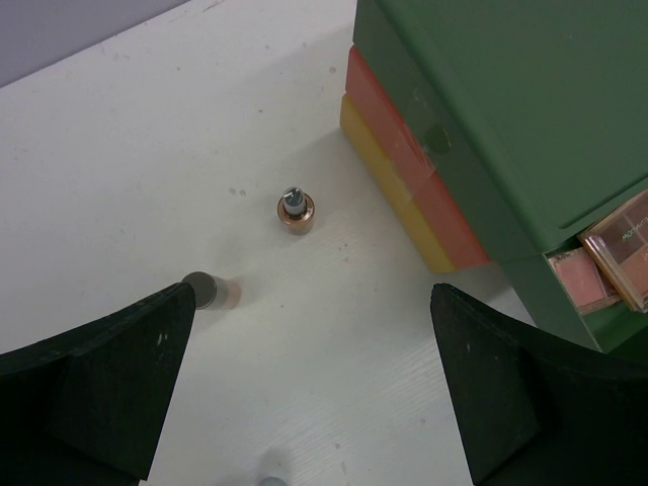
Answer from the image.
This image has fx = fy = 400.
the spot at pixel (197, 26) camera range:
46.5 cm
the spot at pixel (11, 360)/the spot at pixel (342, 225) closer to camera:
the spot at pixel (11, 360)
the spot at pixel (404, 428) depth value:
40.7 cm
straight-line distance the spot at pixel (11, 360) to the spot at pixel (395, 188):
34.6 cm
3D dist the spot at pixel (197, 26) to the spot at pixel (160, 451):
47.4 cm
sensor-to-spot at pixel (14, 190) distance:
43.2 cm
